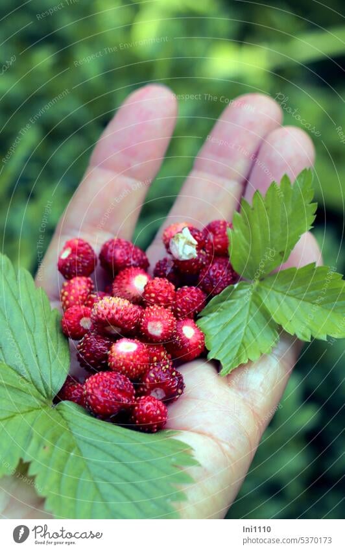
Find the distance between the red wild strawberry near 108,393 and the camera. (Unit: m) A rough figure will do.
0.24

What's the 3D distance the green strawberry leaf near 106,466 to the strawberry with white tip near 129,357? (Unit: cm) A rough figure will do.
3

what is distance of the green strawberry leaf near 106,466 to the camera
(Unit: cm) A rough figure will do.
24

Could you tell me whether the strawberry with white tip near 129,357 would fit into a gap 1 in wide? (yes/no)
yes

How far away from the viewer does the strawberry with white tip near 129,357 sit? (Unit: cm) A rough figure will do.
25

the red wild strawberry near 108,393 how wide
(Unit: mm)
13

